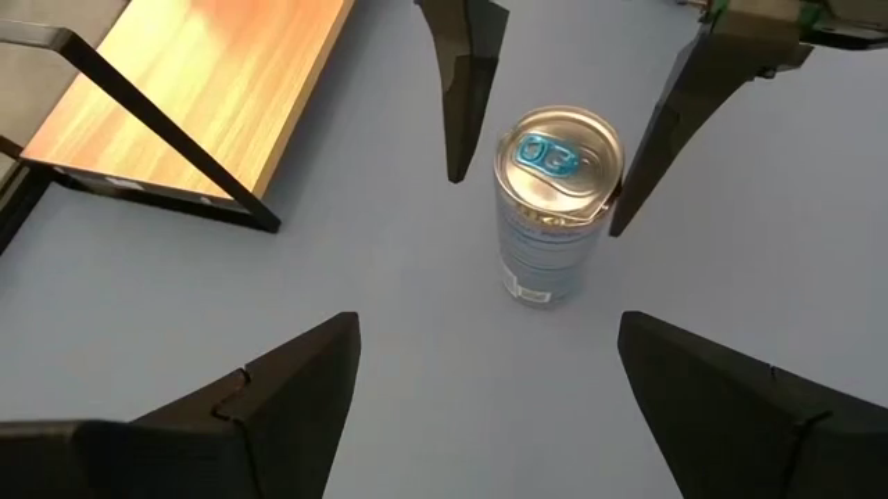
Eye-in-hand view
> What's the approach distance from the fingertips to the slim can (centimetres)? Number only.
7.7
> Looking at the image, does the slim can sit to the right of the end effector? Reply YES or NO.
YES
> wrist view, fingers at the slim can, up or down?
up
